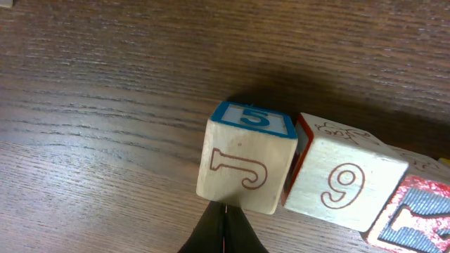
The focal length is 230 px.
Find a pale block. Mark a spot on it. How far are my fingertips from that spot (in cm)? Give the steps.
Where the fingertips would meet: at (222, 209), depth ≈ 9.5 cm
Pale block: at (250, 136), depth ≈ 7.3 cm
Forward = object depth - fingertip depth = 7.3 - 9.5 = -2.2 cm
Right of the fingertips ≈ 0.9 cm
Down from the fingertips ≈ -3.1 cm
Distance = sqrt(forward^2 + right^2 + down^2) = sqrt((-2.2)^2 + 0.9^2 + (-3.1)^2) = 3.9 cm
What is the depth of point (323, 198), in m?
0.075
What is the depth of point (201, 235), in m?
0.063
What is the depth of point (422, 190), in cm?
7.0
